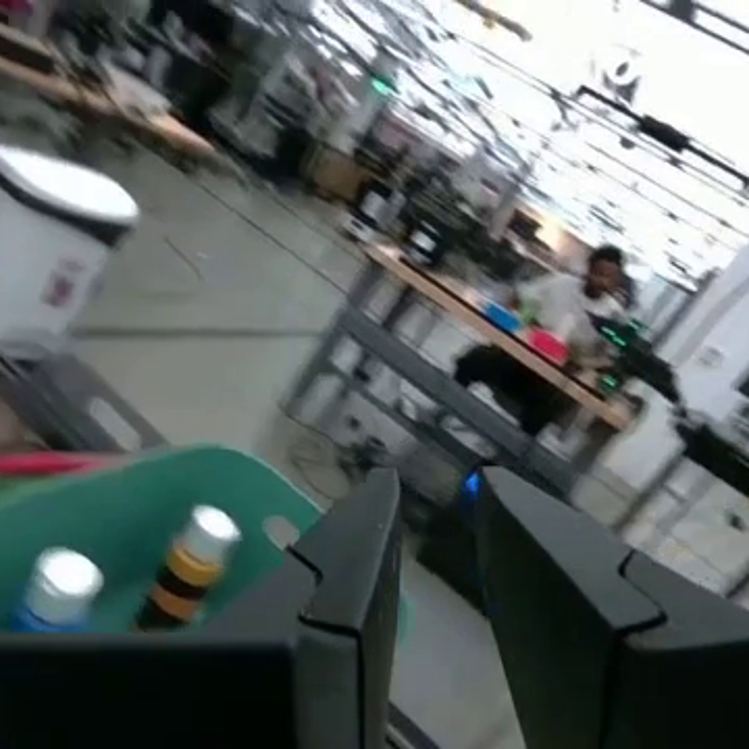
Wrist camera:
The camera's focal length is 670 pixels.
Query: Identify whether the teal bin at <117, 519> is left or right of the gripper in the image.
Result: left
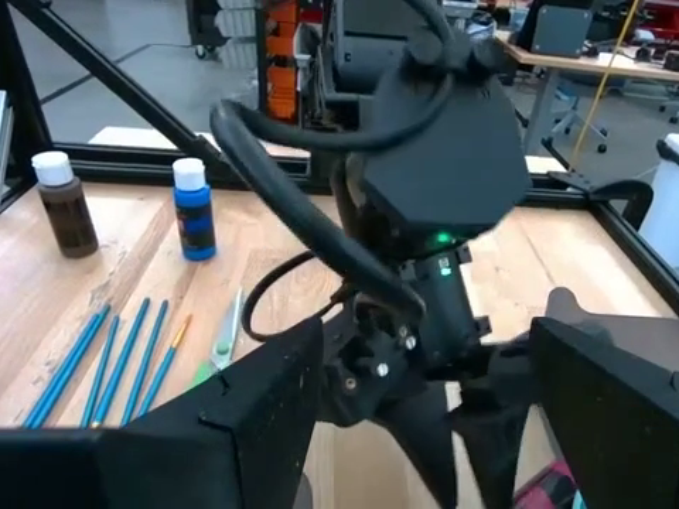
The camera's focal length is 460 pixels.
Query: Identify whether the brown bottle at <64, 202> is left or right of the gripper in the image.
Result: left
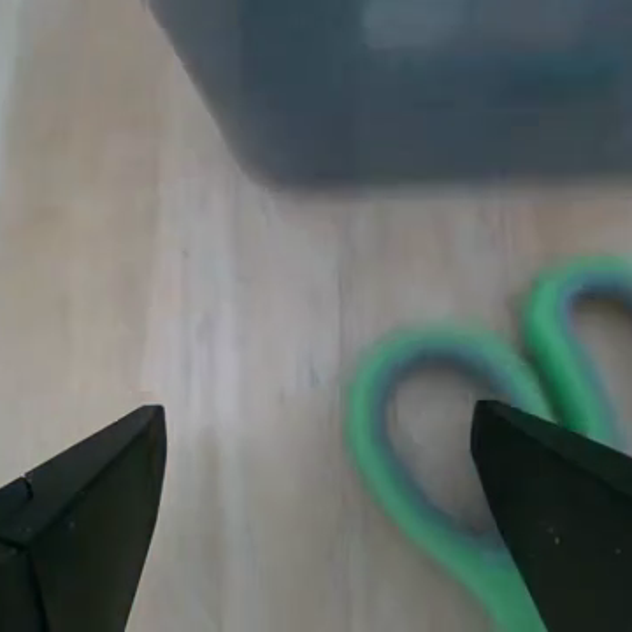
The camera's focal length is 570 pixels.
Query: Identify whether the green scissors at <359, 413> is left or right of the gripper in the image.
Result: right
